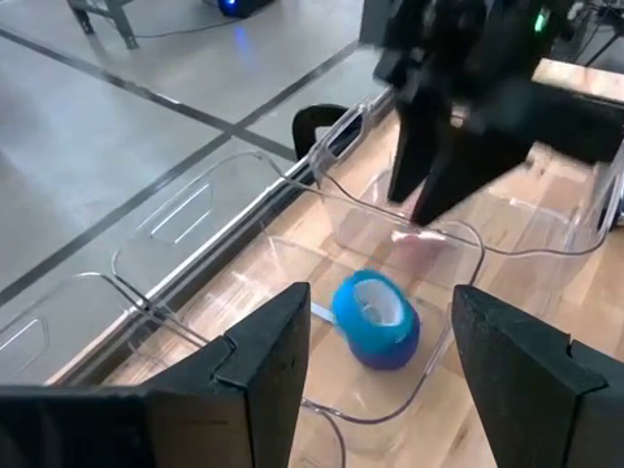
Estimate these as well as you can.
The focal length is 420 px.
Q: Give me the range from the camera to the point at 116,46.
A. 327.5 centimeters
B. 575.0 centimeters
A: A
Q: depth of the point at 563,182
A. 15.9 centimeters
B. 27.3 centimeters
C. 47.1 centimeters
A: C
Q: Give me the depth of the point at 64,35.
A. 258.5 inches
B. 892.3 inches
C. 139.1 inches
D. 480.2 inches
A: C
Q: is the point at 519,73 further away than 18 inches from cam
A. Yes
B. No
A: B
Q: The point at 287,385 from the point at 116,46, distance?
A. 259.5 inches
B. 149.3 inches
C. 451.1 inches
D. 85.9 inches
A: B
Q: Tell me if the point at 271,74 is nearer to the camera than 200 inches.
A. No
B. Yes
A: B
